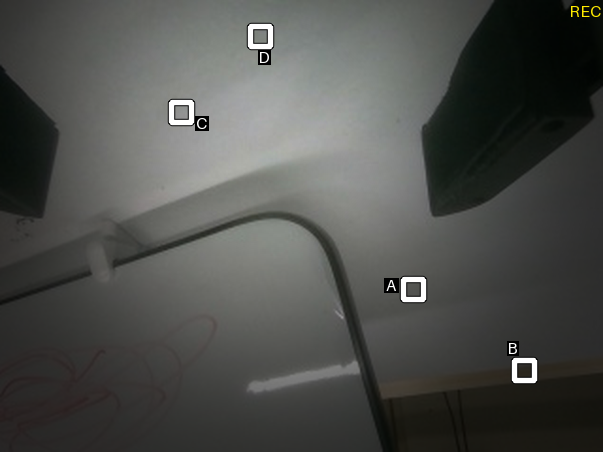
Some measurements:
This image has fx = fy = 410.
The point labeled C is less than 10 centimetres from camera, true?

no

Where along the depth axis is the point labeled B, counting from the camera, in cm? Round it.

42 centimetres

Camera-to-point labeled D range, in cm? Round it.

15 centimetres

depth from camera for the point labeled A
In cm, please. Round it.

28 centimetres

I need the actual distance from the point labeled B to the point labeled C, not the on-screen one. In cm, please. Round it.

42 centimetres

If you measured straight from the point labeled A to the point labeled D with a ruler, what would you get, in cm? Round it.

19 centimetres

